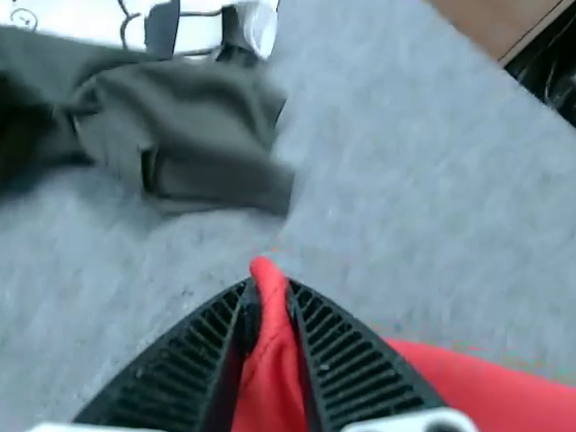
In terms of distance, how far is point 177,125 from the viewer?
0.24m

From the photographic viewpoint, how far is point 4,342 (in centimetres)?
20.9

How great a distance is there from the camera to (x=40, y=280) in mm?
223

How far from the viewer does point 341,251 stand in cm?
27.3

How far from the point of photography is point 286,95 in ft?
1.02

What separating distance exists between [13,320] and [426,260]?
0.22m

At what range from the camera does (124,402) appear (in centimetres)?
8.6

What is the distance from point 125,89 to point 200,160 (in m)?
0.05

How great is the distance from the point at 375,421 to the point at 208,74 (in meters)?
0.21

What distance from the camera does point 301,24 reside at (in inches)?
13.49

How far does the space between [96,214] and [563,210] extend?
1.007ft

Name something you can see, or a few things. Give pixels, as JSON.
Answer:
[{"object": "red shirt", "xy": [272, 385]}]

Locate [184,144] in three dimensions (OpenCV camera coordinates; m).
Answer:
(-0.052, -0.036, 0.235)

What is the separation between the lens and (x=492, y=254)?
30.0cm

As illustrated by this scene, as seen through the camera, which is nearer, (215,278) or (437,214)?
(215,278)

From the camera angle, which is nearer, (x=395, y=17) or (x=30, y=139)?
(x=30, y=139)

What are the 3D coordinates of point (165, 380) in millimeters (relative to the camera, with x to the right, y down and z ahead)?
(-24, 32, 91)
